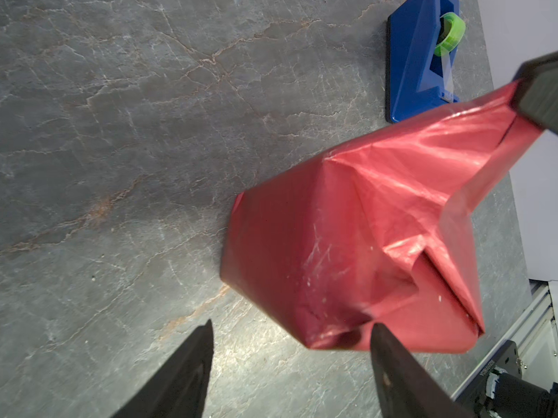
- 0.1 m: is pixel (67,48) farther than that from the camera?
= Yes
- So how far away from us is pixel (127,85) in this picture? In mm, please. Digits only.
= 190
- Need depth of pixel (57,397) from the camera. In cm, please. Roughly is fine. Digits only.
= 16
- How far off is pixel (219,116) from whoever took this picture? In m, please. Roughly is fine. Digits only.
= 0.22
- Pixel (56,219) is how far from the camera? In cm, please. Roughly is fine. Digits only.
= 17
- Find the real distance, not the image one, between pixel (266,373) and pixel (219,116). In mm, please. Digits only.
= 229
